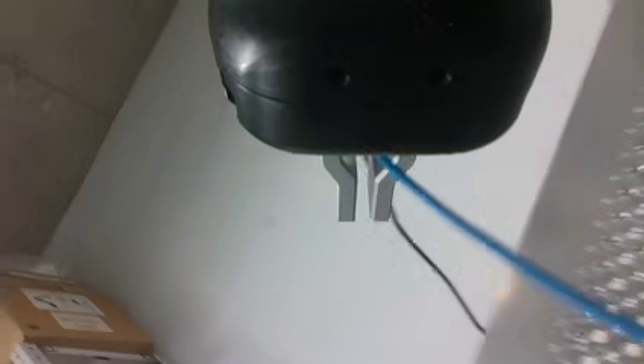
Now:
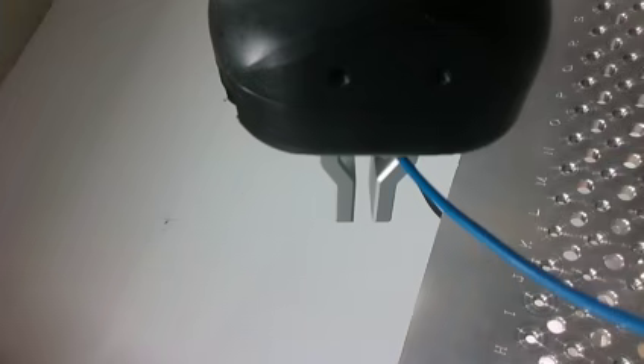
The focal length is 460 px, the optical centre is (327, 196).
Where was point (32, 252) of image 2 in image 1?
[161, 234]
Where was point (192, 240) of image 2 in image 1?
[289, 241]
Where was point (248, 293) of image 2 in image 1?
[335, 297]
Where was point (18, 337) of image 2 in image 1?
[149, 306]
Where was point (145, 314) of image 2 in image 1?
[248, 302]
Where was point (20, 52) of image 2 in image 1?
[151, 50]
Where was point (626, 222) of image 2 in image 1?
out of view
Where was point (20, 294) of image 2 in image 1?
[151, 270]
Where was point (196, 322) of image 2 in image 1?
[290, 315]
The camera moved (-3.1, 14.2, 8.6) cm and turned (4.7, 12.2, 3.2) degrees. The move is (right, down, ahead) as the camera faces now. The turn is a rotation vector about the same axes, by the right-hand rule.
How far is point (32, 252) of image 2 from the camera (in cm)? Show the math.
In image 1: (161, 234)
Lens distortion: small
Without the rotation = (161, 234) rotated by (-4.7, -12.2, -3.2) degrees = (40, 292)
Parallax in y = 292 − 252 = 40 px
Pixels from centre = 292 − 196 = 96 px
Depth = (focal length × move down − pixels from centre × move ahead) / parallax = (460 × 14.2 − 96 × 8.6) / 40 = (6532 − 825.6) / 40 = 5706.4 / 40 = 142.7 cm
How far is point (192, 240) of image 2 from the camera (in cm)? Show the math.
In image 1: (289, 241)
Lens distortion: small
Without the rotation = (289, 241) rotated by (-4.7, -12.2, -3.2) degrees = (190, 287)
Parallax in y = 287 − 240 = 47 px
Pixels from centre = 287 − 196 = 91 px
Depth = (focal length × move down − pixels from centre × move ahead) / parallax = (460 × 14.2 − 91 × 8.6) / 47 = (6532 − 782.6) / 47 = 5749.4 / 47 = 122.3 cm
